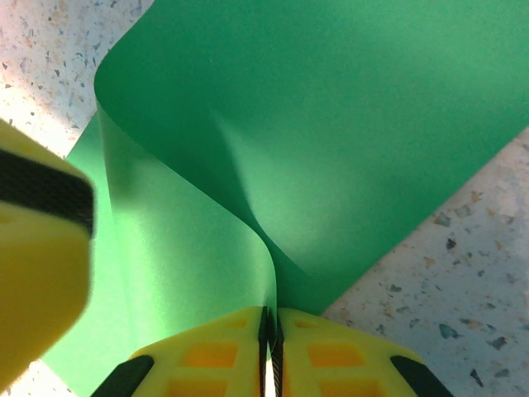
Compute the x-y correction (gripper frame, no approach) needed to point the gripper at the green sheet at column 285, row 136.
0.4 cm right; 5.1 cm up.

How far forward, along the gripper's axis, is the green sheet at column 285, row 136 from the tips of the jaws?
About 1.4 cm.

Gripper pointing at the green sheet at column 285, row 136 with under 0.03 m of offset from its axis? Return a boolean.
False

